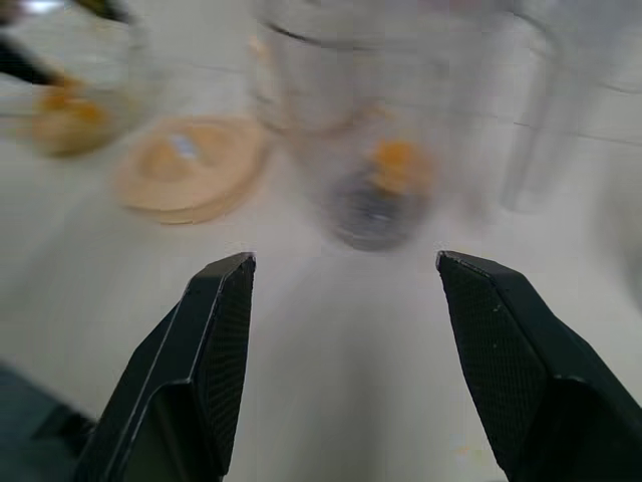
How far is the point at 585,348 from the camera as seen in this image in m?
0.060

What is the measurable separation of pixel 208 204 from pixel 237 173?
3.9 cm

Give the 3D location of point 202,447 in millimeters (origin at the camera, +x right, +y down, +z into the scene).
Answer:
(-18, 33, 62)

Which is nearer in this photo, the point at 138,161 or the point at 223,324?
the point at 223,324

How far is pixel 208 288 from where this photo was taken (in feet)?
0.238

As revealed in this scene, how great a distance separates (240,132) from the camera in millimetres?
376

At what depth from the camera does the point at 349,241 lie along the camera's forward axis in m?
0.290

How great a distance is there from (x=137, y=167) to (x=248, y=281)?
1.010 ft

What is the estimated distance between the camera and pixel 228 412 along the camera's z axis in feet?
0.230

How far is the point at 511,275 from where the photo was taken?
7.5cm

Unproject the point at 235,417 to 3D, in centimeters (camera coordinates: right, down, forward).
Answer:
(-1.5, 3.3, 7.4)

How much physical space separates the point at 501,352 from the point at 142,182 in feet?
1.102

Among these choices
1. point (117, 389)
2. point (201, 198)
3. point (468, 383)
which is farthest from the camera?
point (201, 198)

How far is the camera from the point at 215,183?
33.7cm

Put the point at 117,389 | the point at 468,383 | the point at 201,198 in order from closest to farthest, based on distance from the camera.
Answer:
the point at 117,389 < the point at 468,383 < the point at 201,198

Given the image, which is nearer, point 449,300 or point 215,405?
point 215,405

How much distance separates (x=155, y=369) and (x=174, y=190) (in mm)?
295

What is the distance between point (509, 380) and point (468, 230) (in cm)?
23.1

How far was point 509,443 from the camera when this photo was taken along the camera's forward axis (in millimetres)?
66

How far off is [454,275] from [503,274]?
17 millimetres

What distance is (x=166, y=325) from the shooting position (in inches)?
2.58

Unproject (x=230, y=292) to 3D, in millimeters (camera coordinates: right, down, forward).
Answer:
(-17, 10, 76)
